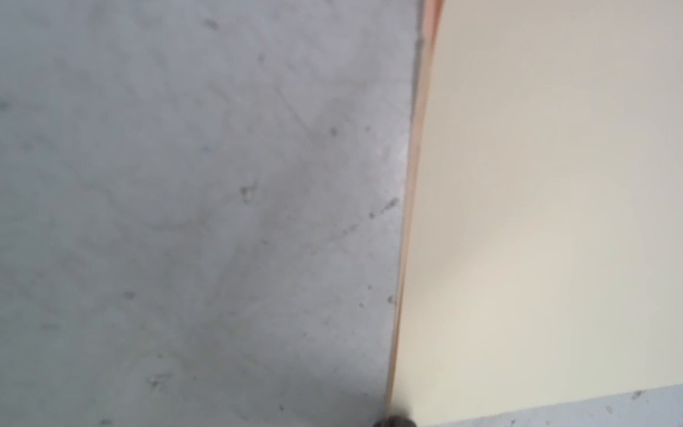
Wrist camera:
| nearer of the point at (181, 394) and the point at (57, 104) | the point at (57, 104) |
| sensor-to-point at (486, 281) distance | 7.8cm |
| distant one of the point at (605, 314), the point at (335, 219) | the point at (605, 314) |
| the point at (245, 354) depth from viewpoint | 7.4cm |
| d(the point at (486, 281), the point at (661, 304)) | 5.4cm |
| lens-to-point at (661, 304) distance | 9.3cm |
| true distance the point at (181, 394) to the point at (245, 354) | 1.4cm |
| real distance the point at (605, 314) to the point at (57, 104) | 11.2cm |
